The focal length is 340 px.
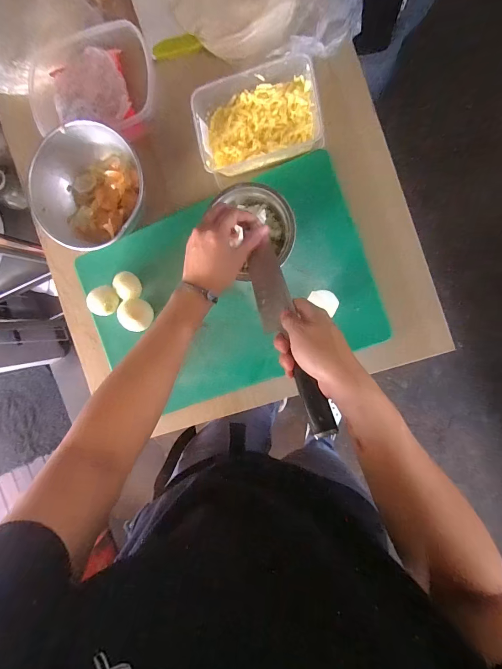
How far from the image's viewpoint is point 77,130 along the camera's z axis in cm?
49.9

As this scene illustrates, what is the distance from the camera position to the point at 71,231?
0.560 meters

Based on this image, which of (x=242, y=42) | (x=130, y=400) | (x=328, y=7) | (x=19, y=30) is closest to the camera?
(x=130, y=400)

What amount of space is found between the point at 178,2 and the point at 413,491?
2.485ft

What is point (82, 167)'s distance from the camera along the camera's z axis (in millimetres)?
547

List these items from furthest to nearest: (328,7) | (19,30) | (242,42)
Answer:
(19,30), (242,42), (328,7)

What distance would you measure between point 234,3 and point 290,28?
0.383 feet

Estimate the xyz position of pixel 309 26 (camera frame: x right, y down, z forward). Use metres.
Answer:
(0.085, -0.445, 0.486)

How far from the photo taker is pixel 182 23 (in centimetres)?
54.6

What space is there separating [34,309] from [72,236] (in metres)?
0.818

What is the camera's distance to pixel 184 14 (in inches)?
21.33

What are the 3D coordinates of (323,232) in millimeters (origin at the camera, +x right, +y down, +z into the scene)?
(107, -150, 495)

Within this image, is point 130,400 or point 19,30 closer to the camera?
point 130,400

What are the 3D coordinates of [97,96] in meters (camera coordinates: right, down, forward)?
(-0.248, -0.384, 0.542)

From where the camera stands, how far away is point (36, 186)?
51.7cm

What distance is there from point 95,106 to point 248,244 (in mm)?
369

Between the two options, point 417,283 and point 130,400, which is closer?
point 130,400

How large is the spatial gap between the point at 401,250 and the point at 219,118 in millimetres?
338

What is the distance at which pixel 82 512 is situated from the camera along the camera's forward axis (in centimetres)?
29.8

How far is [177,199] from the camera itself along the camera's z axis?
1.981 feet

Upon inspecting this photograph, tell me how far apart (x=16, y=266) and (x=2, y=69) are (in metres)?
0.459

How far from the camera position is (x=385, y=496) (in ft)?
1.031

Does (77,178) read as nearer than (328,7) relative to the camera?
No
